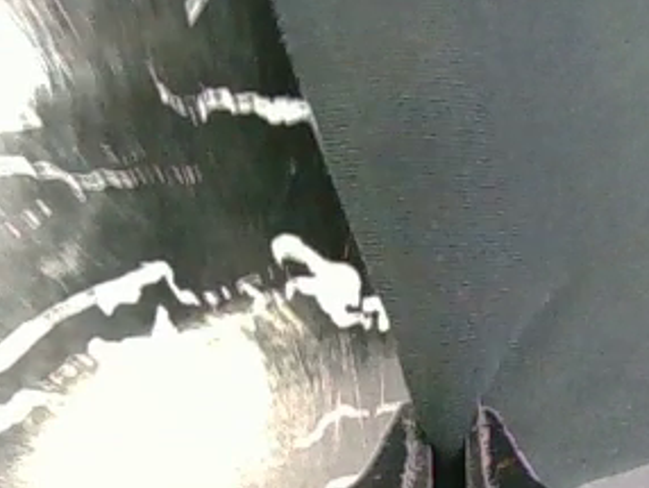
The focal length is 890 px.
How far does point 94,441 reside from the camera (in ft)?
0.591

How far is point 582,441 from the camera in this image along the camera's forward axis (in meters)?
0.195

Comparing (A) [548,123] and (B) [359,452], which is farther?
(B) [359,452]

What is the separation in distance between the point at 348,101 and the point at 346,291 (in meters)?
0.039

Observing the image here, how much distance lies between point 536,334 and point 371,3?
7.1cm

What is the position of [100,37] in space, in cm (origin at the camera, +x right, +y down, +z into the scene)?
(-3.7, -3.5, 16.1)

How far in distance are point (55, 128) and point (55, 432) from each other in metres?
0.058

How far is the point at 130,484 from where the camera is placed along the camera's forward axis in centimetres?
18.4

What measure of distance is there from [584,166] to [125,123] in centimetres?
8.7

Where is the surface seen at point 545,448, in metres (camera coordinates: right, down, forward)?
(0.050, 0.046, 0.193)

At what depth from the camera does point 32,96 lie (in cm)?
16.1

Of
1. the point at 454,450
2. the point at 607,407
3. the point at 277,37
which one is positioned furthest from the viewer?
the point at 607,407

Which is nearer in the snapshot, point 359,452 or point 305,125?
point 305,125

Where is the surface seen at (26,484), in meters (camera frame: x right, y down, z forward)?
(-0.057, 0.047, 0.179)

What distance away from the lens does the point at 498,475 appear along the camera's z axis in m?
0.108

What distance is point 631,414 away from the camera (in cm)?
19.4

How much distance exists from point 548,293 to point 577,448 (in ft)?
0.148

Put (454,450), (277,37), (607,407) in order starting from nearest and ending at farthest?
(454,450) → (277,37) → (607,407)

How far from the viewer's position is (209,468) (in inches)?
7.38

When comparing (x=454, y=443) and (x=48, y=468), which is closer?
(x=454, y=443)

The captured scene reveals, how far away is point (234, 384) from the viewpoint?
0.183 metres

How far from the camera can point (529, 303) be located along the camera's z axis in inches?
6.85
